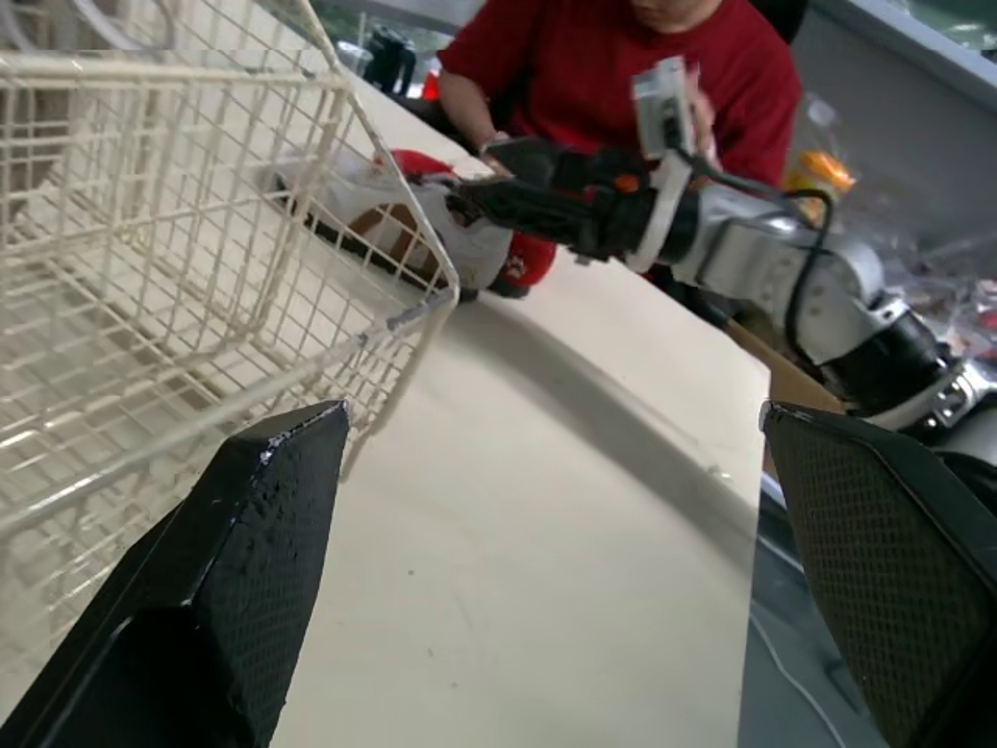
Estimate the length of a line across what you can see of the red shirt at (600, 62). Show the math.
Physical size ≈ 52.7 cm
Opposite edges: (457, 36), (797, 99)
Size in the image = √((797 − 457)² + (99 − 36)²) = 346 px
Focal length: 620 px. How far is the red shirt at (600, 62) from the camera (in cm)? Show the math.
Depth = focal length × physical size / size in the image = 620 × 52.7 / 346 = 94.4 cm
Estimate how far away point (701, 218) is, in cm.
34.7
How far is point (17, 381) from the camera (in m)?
0.211
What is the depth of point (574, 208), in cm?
34.3
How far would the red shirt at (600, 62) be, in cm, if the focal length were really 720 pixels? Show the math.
Depth = focal length × physical size / size in the image = 720 × 52.7 / 346 = 109.7 cm
